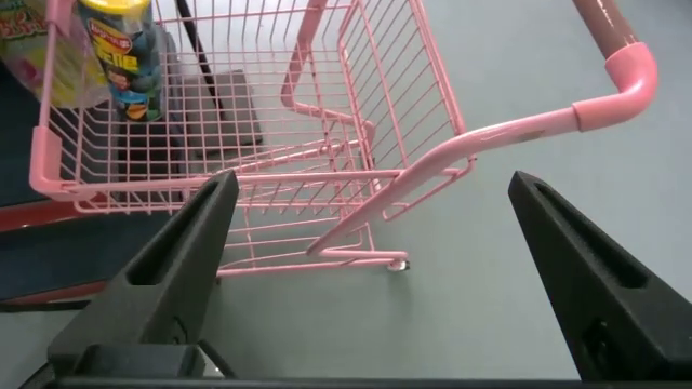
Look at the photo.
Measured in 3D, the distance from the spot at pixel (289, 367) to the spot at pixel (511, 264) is 0.80 metres.
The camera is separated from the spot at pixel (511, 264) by 1.22 metres.
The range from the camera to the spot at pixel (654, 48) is 1.72 metres.
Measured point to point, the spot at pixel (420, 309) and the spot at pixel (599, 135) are 1.10 metres apart.
